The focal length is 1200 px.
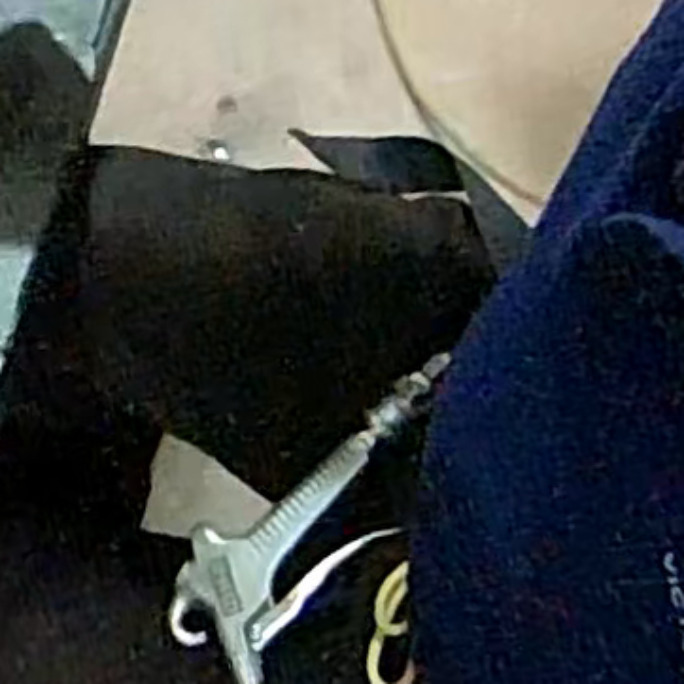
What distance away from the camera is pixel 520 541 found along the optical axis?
535 mm

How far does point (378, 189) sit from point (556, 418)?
16.3 cm

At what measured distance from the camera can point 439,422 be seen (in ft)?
1.85

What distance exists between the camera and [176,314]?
0.60 m

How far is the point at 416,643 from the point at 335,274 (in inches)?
7.24

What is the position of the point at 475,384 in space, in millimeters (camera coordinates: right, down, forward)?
(62, 20, 565)

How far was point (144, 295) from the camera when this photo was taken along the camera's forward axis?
591mm

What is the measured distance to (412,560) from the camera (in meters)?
0.55

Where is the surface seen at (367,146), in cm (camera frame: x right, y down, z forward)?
(1.3, -10.6, 65.2)

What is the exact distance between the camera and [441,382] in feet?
1.87

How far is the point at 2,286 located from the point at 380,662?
0.760ft

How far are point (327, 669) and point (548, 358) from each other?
174mm

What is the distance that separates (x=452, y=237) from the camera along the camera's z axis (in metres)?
0.60

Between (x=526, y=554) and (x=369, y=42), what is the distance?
84.5 centimetres

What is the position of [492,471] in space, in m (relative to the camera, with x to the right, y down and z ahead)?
(0.068, 0.059, 0.550)

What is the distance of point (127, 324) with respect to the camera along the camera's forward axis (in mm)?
591

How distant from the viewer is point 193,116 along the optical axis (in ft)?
4.09
